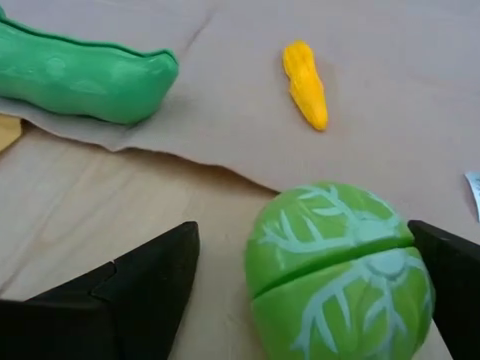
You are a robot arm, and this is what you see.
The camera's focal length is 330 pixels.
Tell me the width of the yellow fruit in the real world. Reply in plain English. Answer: A gripper closing on the yellow fruit needs an opening of about 1.6 centimetres.
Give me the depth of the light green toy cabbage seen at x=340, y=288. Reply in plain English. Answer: The light green toy cabbage seen at x=340, y=288 sits 6.8 centimetres from the camera.
